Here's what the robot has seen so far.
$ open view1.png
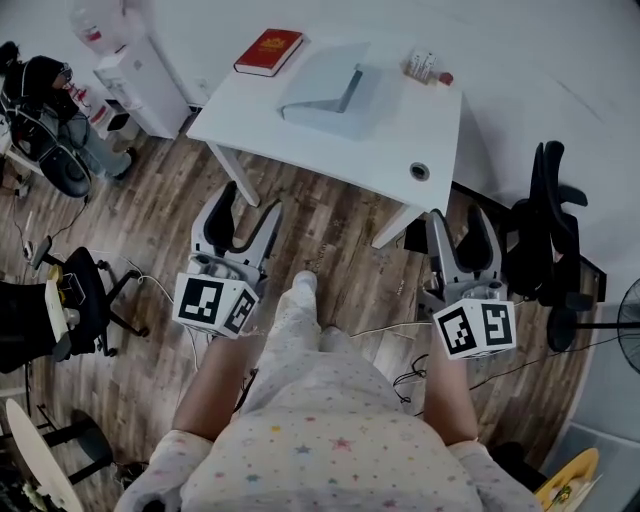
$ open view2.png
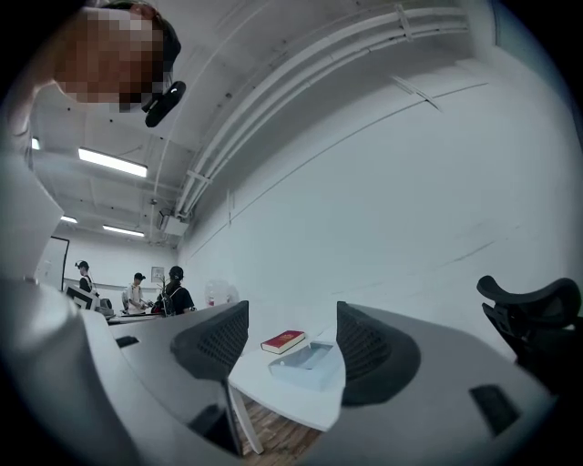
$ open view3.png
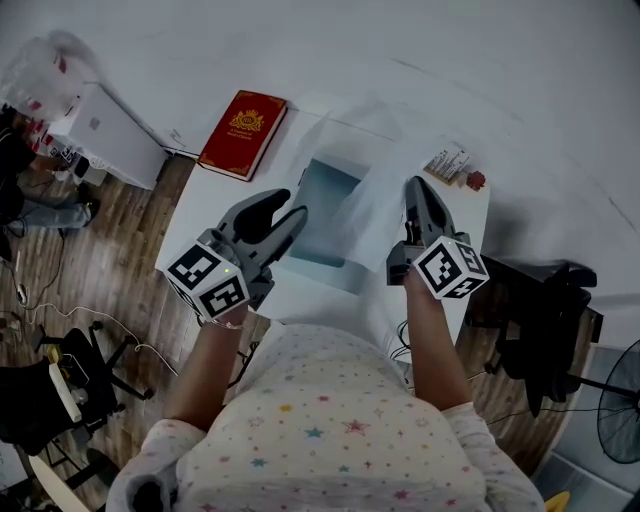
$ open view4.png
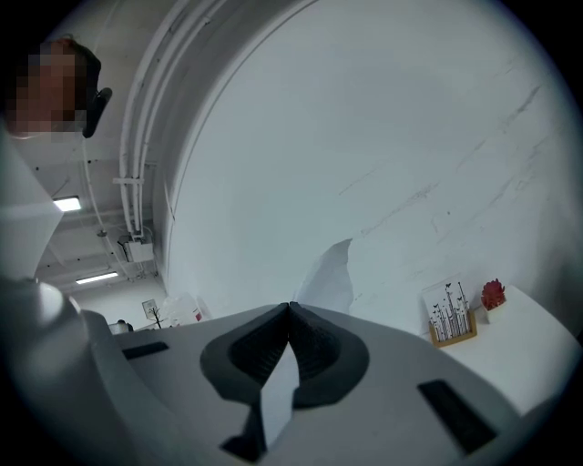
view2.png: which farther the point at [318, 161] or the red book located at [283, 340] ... The point at [318, 161]
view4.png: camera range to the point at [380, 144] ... 0.24m
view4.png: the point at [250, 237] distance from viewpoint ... 0.51m
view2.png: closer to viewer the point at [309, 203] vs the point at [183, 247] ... The point at [309, 203]
